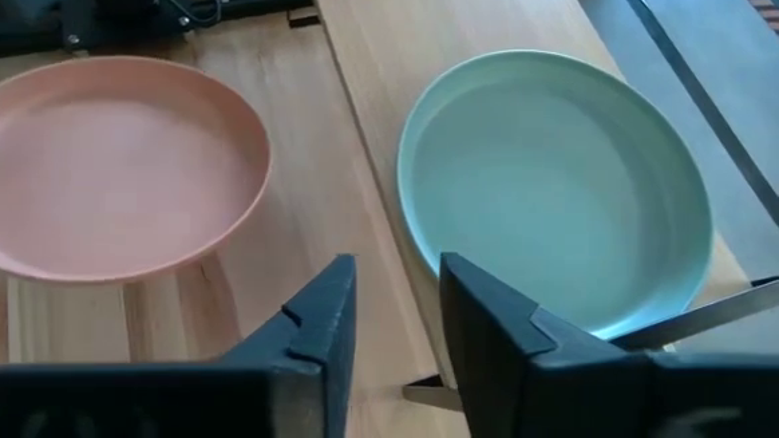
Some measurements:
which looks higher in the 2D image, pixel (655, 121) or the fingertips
Pixel (655, 121)

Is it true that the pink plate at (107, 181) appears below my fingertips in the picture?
No

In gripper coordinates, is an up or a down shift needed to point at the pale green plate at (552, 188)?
down

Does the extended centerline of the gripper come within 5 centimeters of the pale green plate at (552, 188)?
No

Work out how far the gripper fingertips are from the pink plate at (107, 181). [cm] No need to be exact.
23

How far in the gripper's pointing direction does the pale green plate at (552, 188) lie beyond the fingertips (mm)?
158

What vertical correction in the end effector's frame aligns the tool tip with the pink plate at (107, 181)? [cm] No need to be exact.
down by 3

